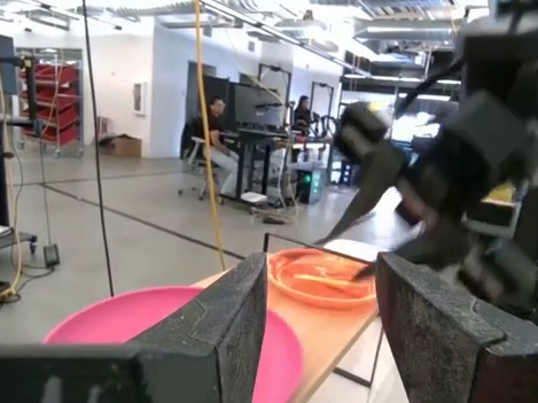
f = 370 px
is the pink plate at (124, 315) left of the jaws Yes
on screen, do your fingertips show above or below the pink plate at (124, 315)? Above
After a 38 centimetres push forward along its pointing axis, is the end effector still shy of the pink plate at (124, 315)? No
